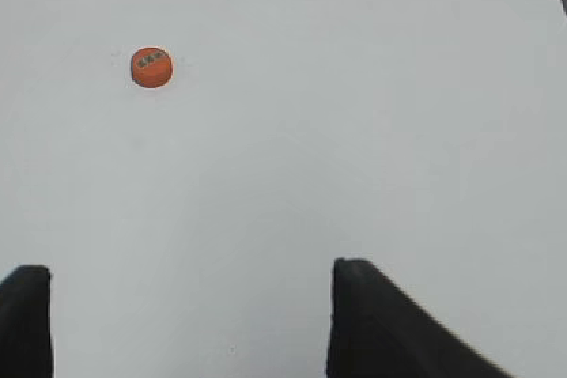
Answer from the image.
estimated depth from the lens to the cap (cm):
45.9
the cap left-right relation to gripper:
left
